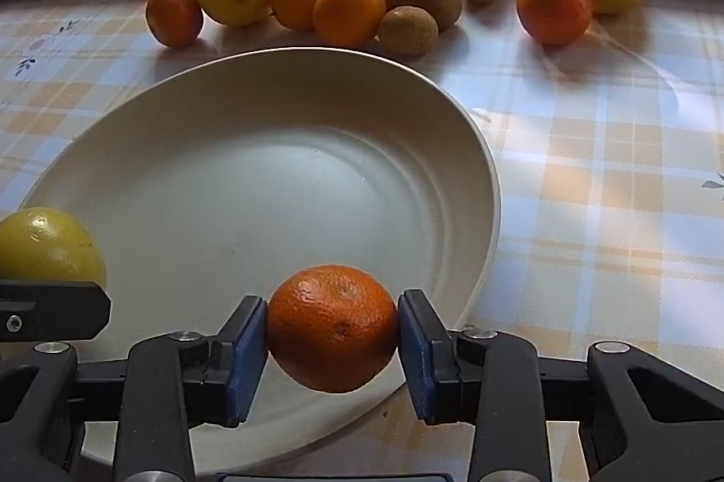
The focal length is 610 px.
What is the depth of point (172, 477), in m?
0.060
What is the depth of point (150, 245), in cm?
24.8
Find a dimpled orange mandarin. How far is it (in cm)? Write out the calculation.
Location: (333, 327)
Edges: (331, 265), (331, 392)
Size in the image = 392 - 265 = 127 px
True size: about 2.9 cm
Distance = focal length * true size / size in the image = 610 * 2.9 / 127 = 13.9 cm
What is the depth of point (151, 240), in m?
0.250
